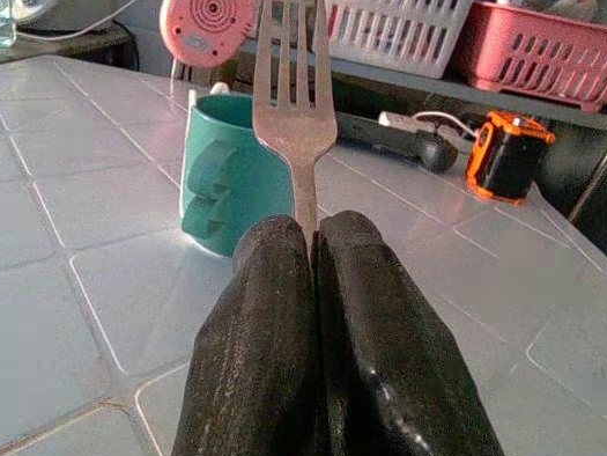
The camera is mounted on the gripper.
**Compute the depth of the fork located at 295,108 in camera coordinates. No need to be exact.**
0.13 m

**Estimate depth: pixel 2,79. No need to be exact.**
0.56 m

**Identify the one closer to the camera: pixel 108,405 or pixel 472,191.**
pixel 108,405

